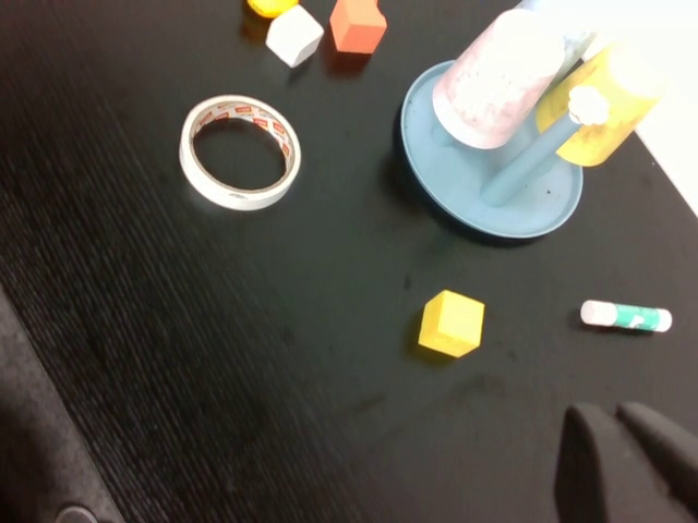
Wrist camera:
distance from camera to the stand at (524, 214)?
Roughly 56.7 centimetres.

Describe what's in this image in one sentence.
A dark tabletop holds a roll of tape, a few small colored blocks, a glue stick and a blue round stand with cups on it, with part of a gripper at the lower right.

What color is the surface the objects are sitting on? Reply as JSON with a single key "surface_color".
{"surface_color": "black"}

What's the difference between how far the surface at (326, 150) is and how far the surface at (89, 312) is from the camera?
Roughly 10.6 centimetres.

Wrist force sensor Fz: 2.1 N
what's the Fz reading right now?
2.1 N

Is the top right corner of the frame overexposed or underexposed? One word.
Overexposed

